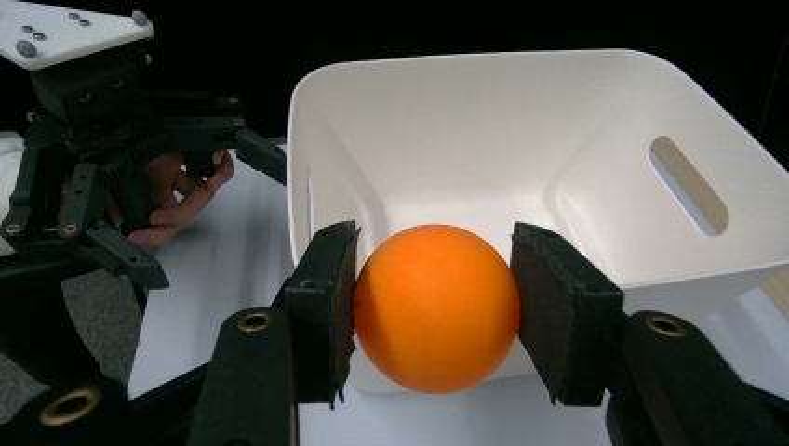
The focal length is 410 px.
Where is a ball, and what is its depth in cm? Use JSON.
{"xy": [438, 307], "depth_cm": 8.3}
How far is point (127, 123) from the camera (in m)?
0.234
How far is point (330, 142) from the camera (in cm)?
29.5
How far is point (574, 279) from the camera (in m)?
0.073
